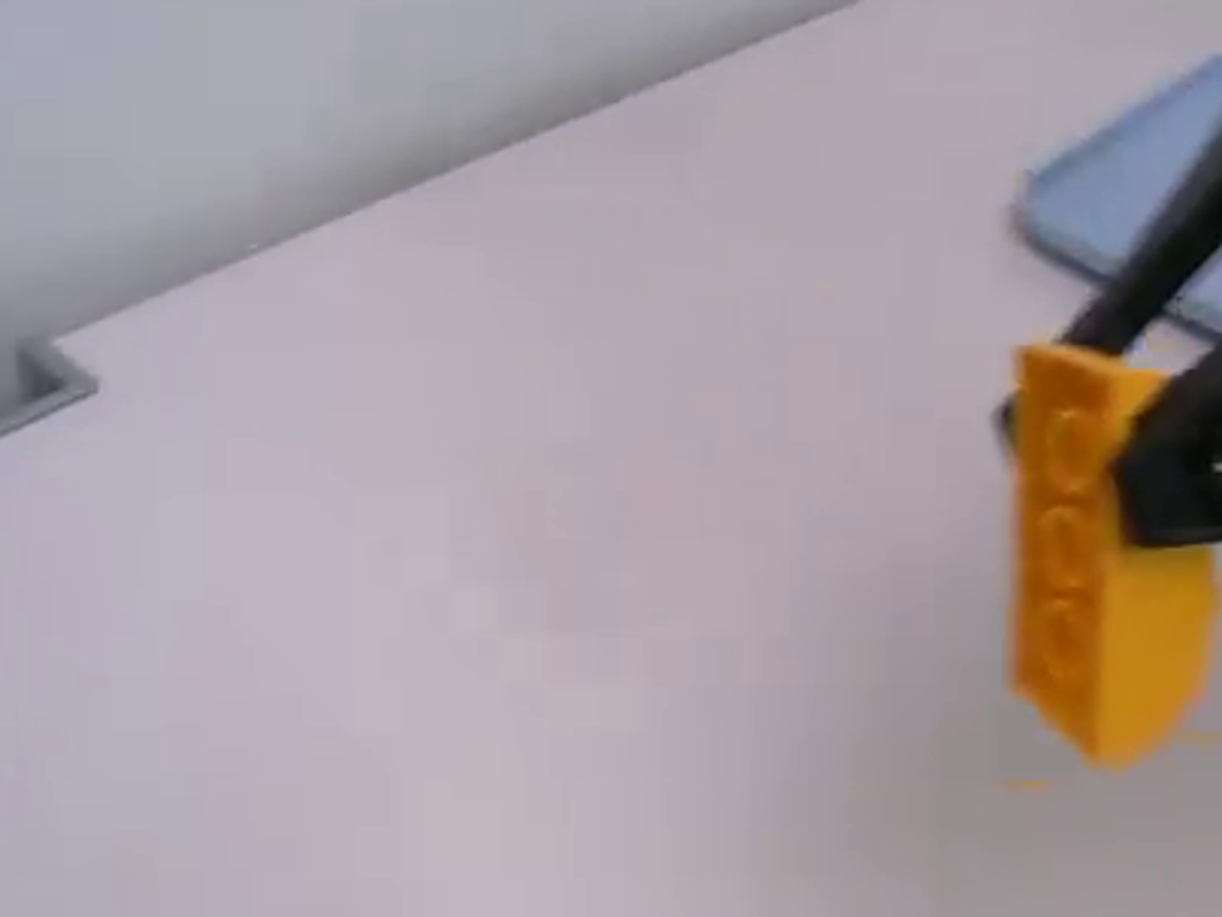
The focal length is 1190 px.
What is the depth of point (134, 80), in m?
0.38
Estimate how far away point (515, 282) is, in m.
0.43
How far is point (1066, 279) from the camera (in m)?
0.49
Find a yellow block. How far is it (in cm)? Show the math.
Position in the image: (1114, 615)
Opposite edges: (1113, 764), (1119, 361)
Size in pixels = sqrt((1119 - 1113)^2 + (764 - 361)^2) = 403 px
Actual size ≈ 6.2 cm
Distance from the camera = focal length * actual size / size in pixels = 1190 * 6.2 / 403 = 18.3 cm
